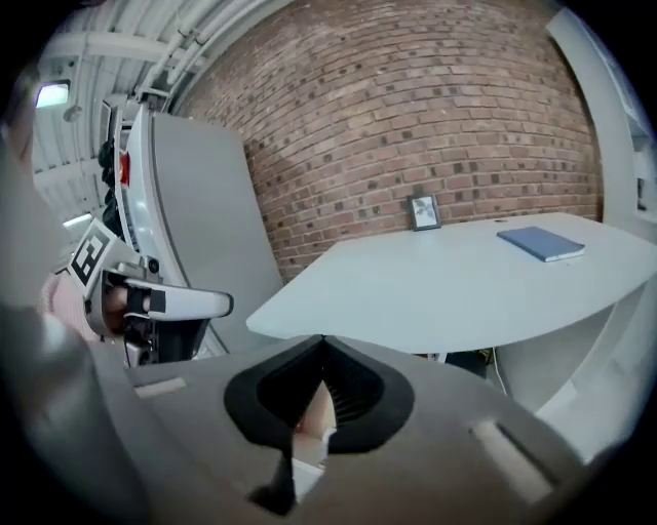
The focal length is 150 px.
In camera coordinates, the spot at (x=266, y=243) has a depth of 84.3 cm.
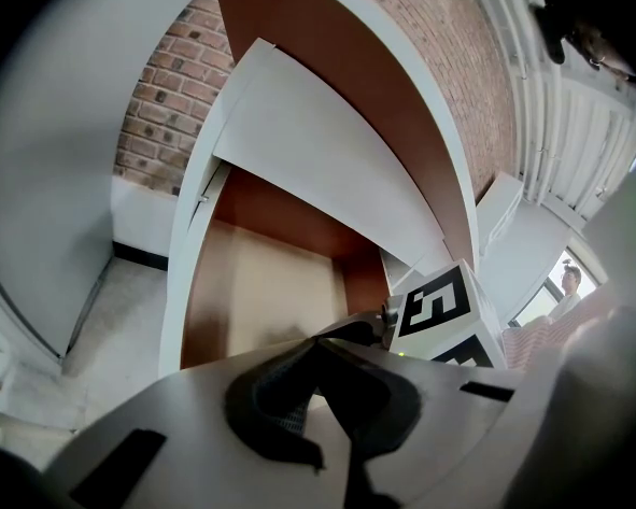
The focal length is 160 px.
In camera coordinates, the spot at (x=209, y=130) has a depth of 7.3 cm.
